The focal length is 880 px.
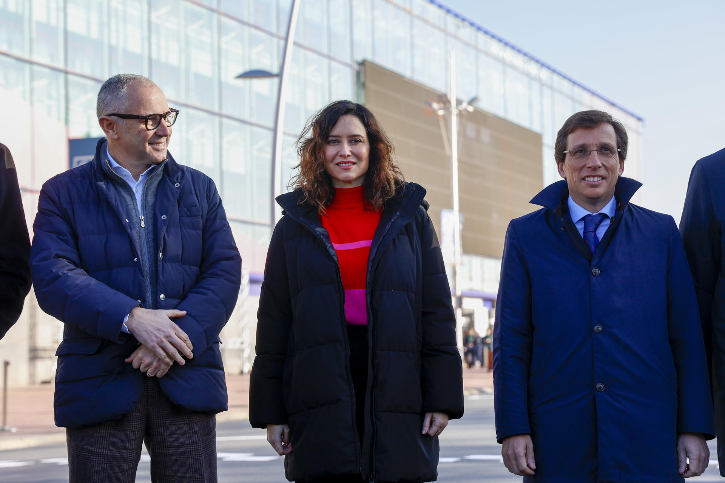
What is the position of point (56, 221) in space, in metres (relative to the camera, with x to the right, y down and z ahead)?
(-1.20, -0.08, 3.43)

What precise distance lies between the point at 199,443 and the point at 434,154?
1859 inches

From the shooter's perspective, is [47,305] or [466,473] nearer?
[47,305]

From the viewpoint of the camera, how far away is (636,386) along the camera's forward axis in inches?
129

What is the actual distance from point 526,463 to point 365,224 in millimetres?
1174

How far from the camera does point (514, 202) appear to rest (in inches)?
2323

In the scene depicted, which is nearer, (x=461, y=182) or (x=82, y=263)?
(x=82, y=263)

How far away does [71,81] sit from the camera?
27.3 m

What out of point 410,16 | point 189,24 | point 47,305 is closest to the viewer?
point 47,305

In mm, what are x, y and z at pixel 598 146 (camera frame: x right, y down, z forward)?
(963, -386, 3576)

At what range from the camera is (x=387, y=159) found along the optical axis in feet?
12.6

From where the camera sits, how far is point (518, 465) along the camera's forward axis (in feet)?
10.9

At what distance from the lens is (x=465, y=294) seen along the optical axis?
51000 millimetres

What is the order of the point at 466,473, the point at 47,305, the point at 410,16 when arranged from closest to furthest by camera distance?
the point at 47,305
the point at 466,473
the point at 410,16

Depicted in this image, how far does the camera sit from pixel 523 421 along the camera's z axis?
3316 millimetres

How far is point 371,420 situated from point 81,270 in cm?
126

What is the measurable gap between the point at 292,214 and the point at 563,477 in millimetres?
1522

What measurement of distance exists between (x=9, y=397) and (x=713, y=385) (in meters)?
19.7

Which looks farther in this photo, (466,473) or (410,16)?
(410,16)

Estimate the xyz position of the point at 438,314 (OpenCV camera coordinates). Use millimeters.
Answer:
(315, 299, 3611)

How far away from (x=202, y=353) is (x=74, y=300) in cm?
54

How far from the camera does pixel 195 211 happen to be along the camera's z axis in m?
3.62

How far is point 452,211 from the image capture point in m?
42.2
